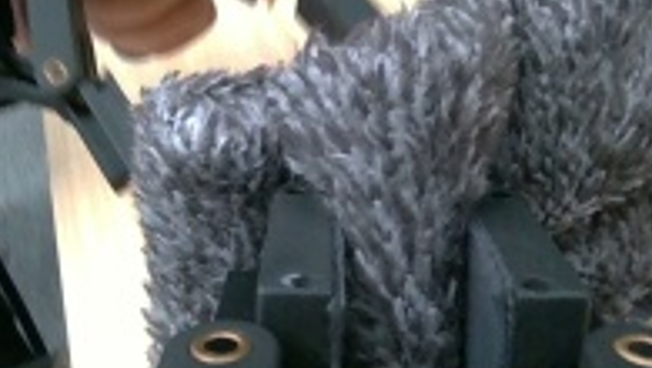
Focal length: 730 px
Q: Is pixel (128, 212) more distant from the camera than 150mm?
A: Yes.
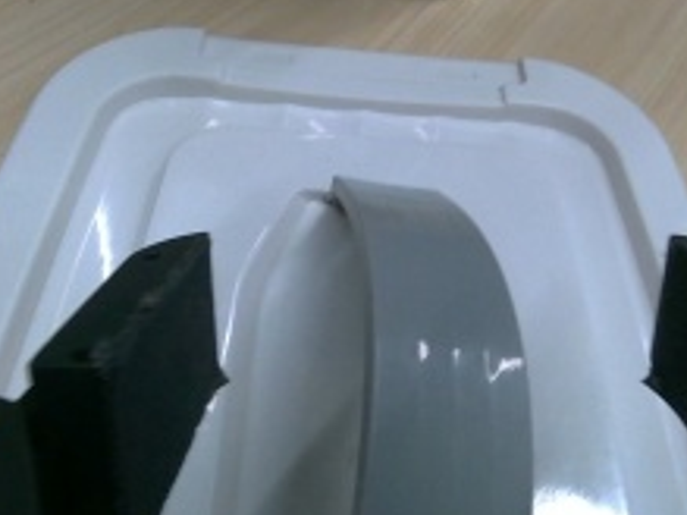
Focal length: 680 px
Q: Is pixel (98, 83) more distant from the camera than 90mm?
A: Yes.
